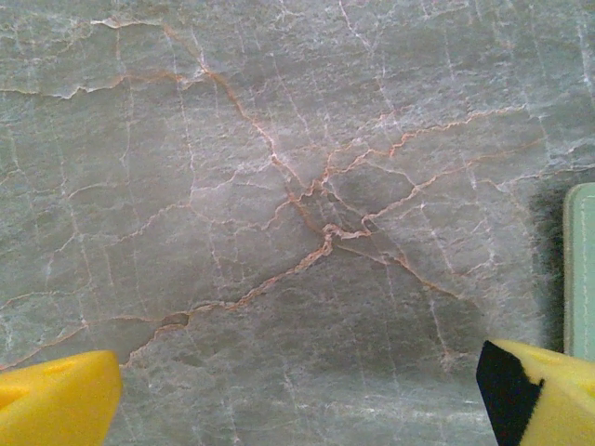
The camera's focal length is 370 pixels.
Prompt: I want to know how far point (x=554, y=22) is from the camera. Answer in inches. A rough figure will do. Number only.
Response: 4

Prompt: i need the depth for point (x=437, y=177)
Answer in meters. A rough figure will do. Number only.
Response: 0.11

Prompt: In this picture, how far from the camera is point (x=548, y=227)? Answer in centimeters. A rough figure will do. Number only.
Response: 11

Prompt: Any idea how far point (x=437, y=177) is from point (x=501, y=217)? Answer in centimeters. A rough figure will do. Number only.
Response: 2

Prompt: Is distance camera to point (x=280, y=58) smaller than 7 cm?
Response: nope

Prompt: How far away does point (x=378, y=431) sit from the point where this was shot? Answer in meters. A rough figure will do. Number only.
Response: 0.12

